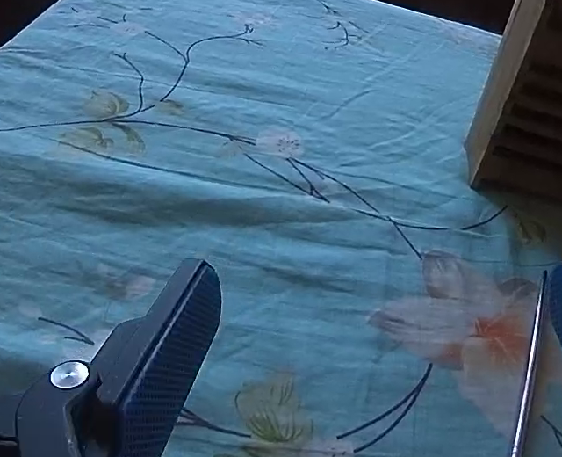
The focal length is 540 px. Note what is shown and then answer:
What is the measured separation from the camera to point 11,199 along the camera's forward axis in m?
0.266

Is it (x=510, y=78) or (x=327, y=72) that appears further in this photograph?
(x=327, y=72)

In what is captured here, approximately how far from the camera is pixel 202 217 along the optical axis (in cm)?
29.1

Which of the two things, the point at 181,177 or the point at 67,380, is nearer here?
the point at 67,380

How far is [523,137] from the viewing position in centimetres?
32.6

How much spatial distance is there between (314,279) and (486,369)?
0.307 feet

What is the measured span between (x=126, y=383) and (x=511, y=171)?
0.326 metres

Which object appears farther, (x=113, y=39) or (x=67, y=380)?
(x=113, y=39)

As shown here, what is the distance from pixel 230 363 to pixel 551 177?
251 mm

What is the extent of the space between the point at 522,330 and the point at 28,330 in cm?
23.3

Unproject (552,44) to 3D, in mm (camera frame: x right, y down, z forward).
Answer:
(156, -103, 279)

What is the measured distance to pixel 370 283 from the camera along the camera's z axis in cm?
27.9

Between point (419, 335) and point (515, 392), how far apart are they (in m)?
0.053

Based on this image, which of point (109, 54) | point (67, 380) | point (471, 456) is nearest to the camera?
point (67, 380)

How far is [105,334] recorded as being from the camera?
222 millimetres

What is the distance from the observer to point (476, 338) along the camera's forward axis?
25.8 cm

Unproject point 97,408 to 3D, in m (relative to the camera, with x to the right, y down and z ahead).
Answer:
(-0.028, 0.028, 0.078)

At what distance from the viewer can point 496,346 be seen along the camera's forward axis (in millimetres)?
256

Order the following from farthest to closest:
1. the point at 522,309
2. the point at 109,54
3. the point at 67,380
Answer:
the point at 109,54 > the point at 522,309 > the point at 67,380

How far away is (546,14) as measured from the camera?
0.275 metres

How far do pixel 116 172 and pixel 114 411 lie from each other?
24.4cm

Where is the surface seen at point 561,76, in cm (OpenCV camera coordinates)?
(16.5, -8.6, 28.8)

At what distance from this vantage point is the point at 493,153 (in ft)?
1.117
